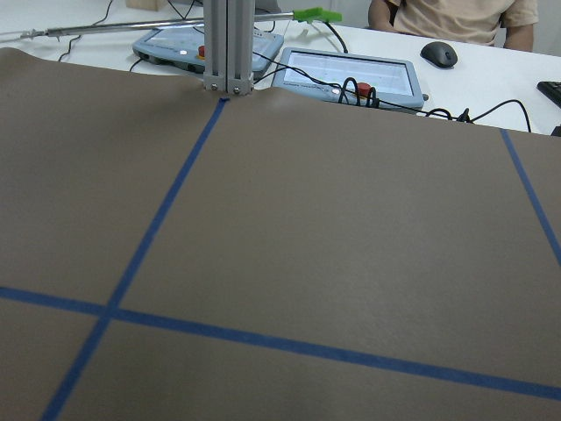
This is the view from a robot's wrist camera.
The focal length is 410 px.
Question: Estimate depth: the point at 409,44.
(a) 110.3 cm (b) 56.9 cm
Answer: (a) 110.3 cm

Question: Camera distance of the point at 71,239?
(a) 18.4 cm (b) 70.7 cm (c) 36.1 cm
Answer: (c) 36.1 cm

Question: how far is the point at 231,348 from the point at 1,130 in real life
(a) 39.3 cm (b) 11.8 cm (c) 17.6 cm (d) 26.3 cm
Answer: (a) 39.3 cm

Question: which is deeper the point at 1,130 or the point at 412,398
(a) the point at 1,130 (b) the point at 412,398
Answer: (a) the point at 1,130

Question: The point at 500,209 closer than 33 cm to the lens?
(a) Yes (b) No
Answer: (b) No

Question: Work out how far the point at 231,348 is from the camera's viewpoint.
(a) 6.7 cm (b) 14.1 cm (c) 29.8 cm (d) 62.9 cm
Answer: (c) 29.8 cm

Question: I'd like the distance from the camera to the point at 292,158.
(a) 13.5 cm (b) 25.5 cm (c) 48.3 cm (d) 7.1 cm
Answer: (c) 48.3 cm

